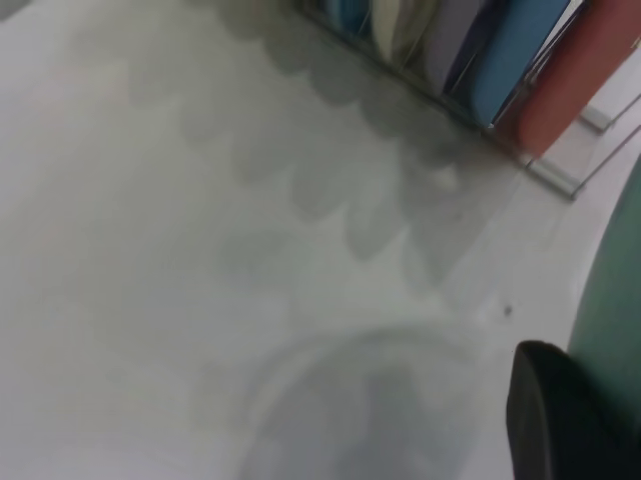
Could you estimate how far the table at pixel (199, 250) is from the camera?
approximately 0.32 m

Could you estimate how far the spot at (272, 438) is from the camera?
approximately 0.28 m

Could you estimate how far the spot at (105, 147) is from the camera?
approximately 0.33 m

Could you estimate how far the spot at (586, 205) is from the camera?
approximately 0.44 m

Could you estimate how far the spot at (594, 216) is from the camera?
approximately 0.43 m

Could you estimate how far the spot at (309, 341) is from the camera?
approximately 0.31 m

